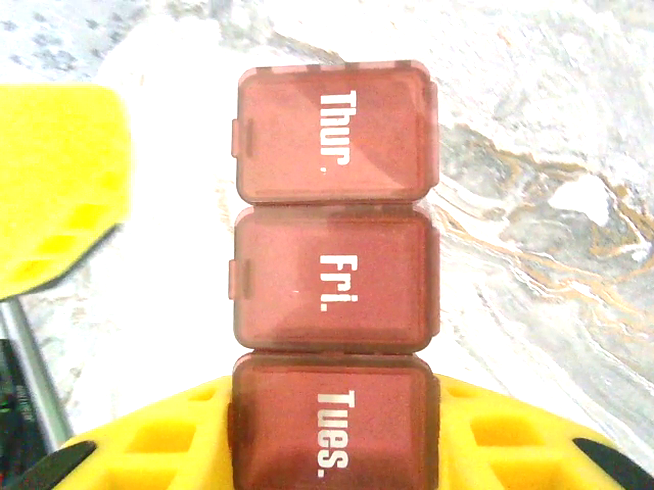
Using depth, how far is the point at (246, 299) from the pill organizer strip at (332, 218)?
2.3 centimeters

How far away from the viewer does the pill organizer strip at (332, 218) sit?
7.7 centimeters

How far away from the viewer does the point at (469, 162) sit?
18.8 centimeters

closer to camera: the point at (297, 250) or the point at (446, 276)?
the point at (297, 250)

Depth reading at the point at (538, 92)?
18.0 centimeters

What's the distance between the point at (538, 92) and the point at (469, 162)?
4.3 centimeters

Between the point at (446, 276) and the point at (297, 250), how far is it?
11.8 centimeters

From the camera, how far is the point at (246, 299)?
7.8 centimeters

